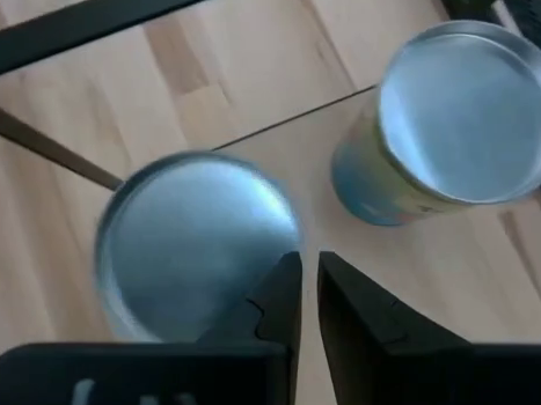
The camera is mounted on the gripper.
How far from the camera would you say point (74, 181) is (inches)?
10.6 in

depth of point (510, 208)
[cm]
26.6 cm

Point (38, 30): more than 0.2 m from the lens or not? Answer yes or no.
No

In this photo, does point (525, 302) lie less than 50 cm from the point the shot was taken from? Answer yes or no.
Yes

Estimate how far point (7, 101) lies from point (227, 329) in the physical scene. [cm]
30.2 cm

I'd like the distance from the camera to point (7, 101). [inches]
11.0 in

